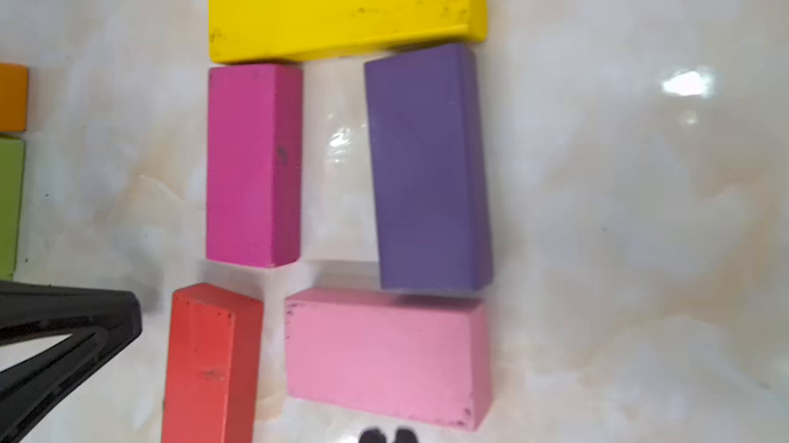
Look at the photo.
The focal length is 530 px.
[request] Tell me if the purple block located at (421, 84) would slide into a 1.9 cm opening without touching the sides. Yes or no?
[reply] no
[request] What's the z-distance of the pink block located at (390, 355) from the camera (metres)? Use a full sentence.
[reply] The estimated depth of the pink block located at (390, 355) from the camera is 0.148 m.
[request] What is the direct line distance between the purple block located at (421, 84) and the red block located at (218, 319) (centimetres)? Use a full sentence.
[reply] The 3D distance between the purple block located at (421, 84) and the red block located at (218, 319) comes to 10.2 cm.
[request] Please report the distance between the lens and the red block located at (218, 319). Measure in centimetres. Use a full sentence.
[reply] Seen from the camera, the red block located at (218, 319) lies at a depth of 17.7 cm.
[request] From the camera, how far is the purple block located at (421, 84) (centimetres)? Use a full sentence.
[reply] Relative to the camera, the purple block located at (421, 84) sits at a depth of 14.2 cm.
